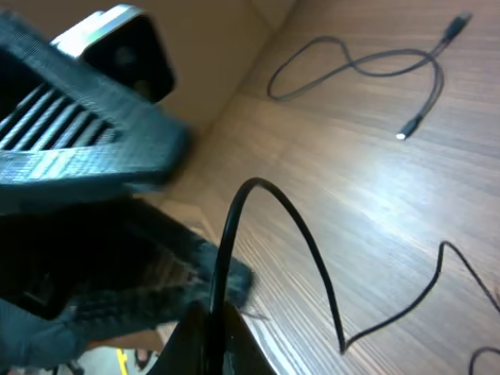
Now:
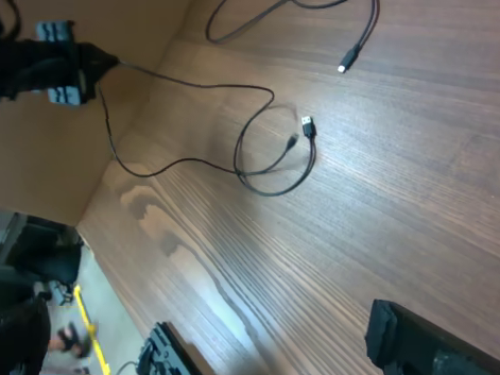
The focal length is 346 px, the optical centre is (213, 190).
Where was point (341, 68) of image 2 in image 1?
[400, 136]
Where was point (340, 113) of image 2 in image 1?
[398, 179]
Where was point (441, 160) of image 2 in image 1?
out of view
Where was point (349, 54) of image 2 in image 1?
[410, 123]
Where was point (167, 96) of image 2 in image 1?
[226, 144]
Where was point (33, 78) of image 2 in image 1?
moved
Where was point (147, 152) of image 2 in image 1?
[202, 196]
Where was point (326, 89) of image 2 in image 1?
[384, 155]
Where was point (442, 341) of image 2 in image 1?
on the gripper
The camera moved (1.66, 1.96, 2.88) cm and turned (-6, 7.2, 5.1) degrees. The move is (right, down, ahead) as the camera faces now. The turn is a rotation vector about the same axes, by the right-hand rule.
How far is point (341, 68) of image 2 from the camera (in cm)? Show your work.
In image 1: (400, 136)
Lens distortion: small
Without the rotation = (400, 136) rotated by (6, -7.2, -5.1) degrees = (344, 88)
Shift in y = 88 - 68 = 20 px
Pixels from centre = 88 - 190 = -102 px
Depth = (focal length * move down - pixels from centre * move ahead) / shift = (346 * 1.96 - (-102) * 2.88) / 20 = (678.16 - (-293.76)) / 20 = 971.92 / 20 = 48.6 cm
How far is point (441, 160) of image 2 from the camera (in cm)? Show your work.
In image 1: out of view, so can't triangulate
Estimated depth: about 37.6 cm
